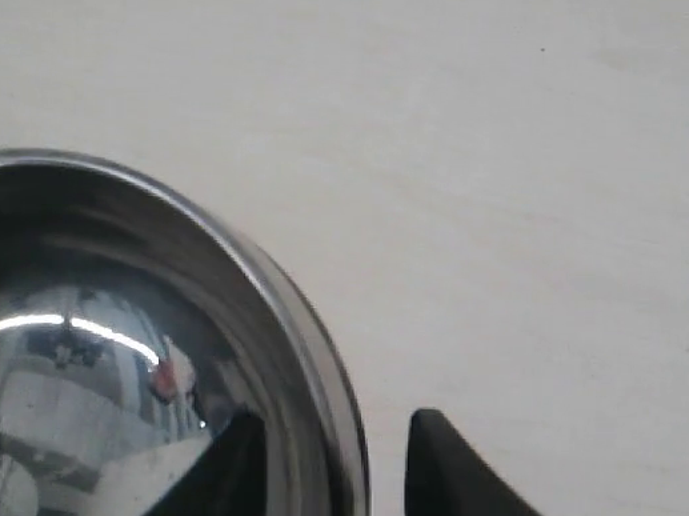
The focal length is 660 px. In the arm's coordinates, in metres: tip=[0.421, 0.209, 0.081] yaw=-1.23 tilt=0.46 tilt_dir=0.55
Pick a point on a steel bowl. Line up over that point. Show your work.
Steel bowl: at (73, 378)
Where the gripper would land: (357, 416)
Offset right in the picture ≈ -0.062 m
Offset up in the picture ≈ 0.013 m
Picture right, in the arm's axes = (cos(yaw), sin(yaw)) = (cos(-1.23), sin(-1.23)) = (0.334, -0.942)
Picture up, in the arm's axes = (-sin(yaw), cos(yaw)) = (0.942, 0.334)
Move = offset right × picture right + offset up × picture up = -0.062 × (0.334, -0.942) + 0.013 × (0.942, 0.334) = (-0.008, 0.063) m
New position = tip + move = (0.421, 0.209) + (-0.008, 0.063) = (0.413, 0.272) m
Distance to move = √((-0.008)² + 0.063²) = 0.064 m
Lined up before the move (within 0.02 m)? 0.064 ≥ 0.02, so no
